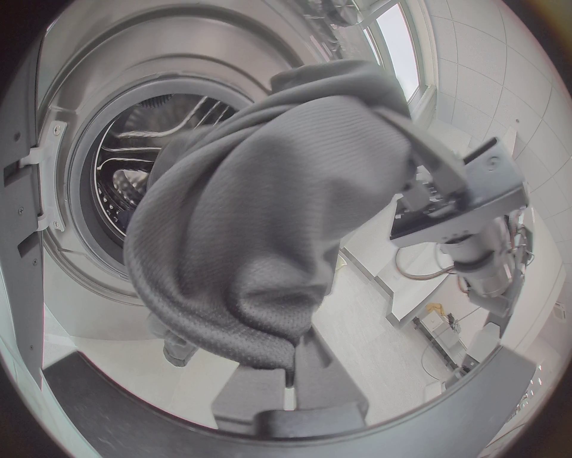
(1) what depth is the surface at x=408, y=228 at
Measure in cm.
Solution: 9.9
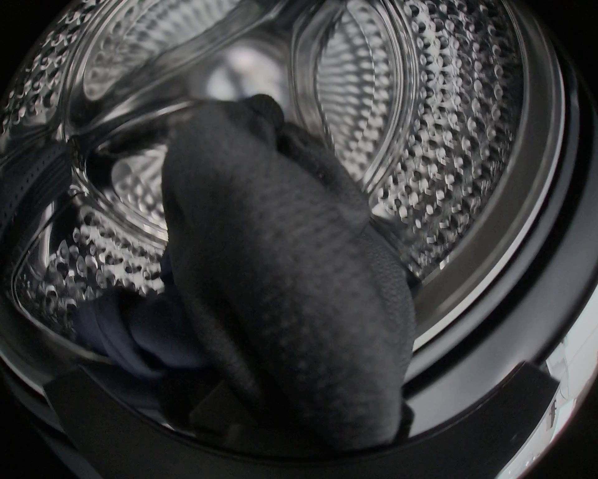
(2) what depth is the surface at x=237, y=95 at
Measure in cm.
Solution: 11.9
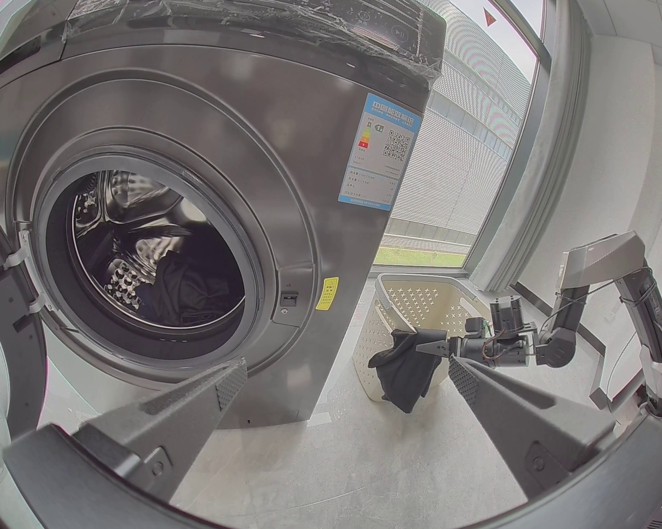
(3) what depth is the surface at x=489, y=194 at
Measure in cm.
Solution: 136.0
